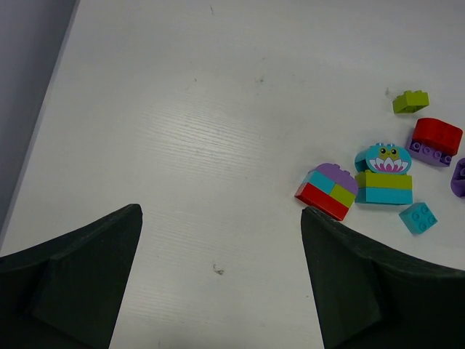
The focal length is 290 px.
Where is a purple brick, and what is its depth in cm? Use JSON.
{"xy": [331, 170], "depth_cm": 36.4}
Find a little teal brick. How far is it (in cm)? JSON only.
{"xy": [417, 217], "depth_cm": 37.3}
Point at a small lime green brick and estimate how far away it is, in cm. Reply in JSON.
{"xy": [409, 102], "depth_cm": 38.3}
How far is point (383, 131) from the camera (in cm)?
40.8
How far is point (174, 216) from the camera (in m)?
0.38
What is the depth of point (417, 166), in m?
0.40
